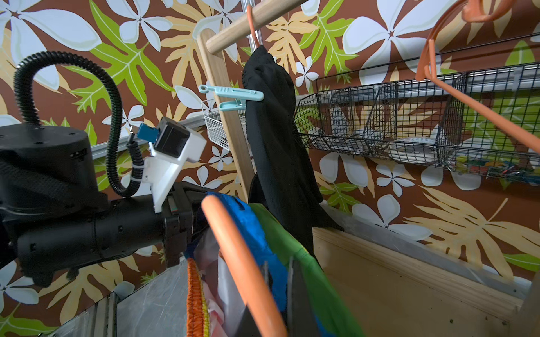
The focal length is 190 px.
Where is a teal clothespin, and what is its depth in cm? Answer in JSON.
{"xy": [242, 95], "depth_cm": 22.8}
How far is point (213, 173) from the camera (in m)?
0.737
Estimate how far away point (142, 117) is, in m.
0.559
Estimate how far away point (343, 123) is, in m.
0.581
